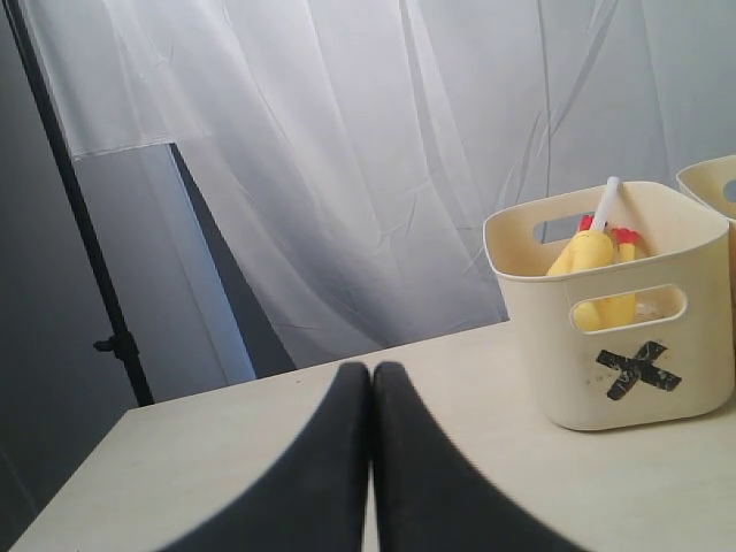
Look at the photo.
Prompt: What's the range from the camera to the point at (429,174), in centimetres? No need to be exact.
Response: 80 cm

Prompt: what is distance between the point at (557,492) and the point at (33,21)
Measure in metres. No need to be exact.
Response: 0.88 m

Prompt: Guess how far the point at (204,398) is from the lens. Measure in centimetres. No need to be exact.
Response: 73 cm

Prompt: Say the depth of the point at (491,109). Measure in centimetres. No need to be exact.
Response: 76 cm

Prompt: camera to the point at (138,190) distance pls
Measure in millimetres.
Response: 971 mm

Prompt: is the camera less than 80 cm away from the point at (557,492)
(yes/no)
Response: yes

